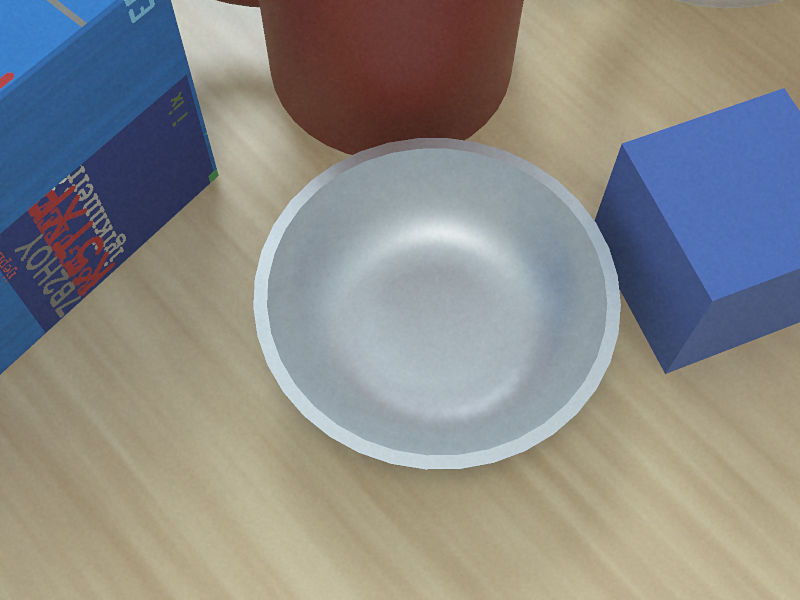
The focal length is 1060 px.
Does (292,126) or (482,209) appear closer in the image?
(482,209)

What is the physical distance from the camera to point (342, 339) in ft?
0.825

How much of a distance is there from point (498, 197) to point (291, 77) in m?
0.060

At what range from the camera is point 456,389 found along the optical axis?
0.247 meters

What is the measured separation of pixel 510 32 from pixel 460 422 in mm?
95

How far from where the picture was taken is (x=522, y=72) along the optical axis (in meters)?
0.291

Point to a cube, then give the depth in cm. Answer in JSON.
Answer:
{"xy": [709, 229], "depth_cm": 22.3}

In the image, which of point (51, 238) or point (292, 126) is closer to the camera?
point (51, 238)

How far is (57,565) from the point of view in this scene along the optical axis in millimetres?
233

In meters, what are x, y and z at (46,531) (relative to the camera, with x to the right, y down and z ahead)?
(-0.079, 0.051, 0.236)

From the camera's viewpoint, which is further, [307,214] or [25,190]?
[307,214]

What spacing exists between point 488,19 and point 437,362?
8.0 cm

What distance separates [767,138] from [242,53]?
141 millimetres

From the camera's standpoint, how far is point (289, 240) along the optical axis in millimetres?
246

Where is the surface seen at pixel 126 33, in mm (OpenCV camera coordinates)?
(-54, -53, 210)

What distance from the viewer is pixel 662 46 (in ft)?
0.968

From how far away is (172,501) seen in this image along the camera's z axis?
0.239m

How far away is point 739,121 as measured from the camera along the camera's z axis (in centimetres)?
23.5
